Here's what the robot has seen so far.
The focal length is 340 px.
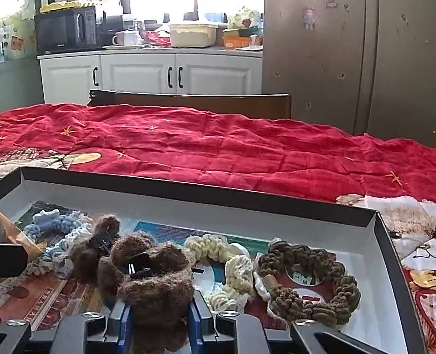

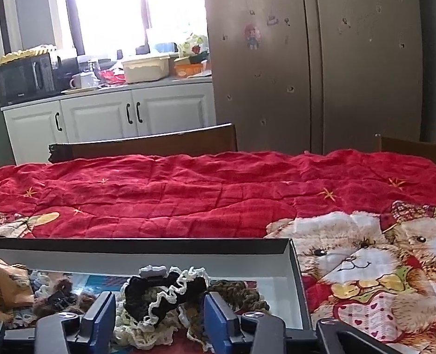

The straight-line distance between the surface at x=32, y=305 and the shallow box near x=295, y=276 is 0.218 m.
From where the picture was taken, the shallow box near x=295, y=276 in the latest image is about 0.261 m away.
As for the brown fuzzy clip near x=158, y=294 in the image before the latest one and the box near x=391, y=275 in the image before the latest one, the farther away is the box.
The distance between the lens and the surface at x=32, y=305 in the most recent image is 0.243 m.
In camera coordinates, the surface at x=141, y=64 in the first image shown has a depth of 1.773 m.
